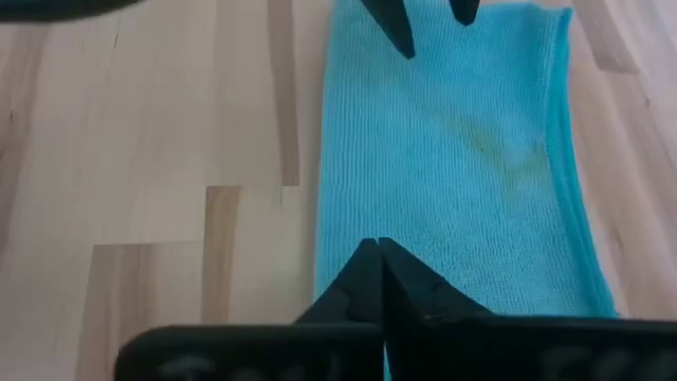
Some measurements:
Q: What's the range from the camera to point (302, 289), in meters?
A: Depth: 0.152 m.
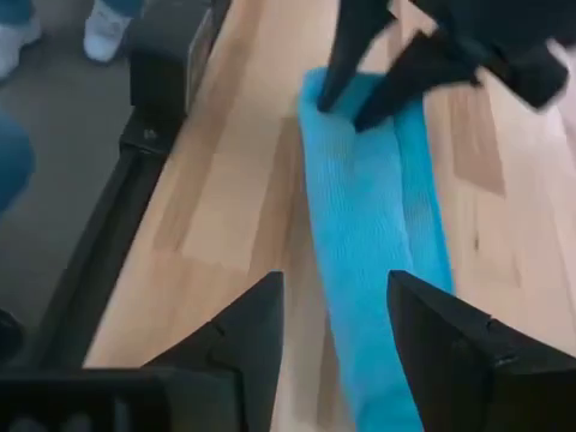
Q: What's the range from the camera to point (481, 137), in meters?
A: Depth: 0.307 m.
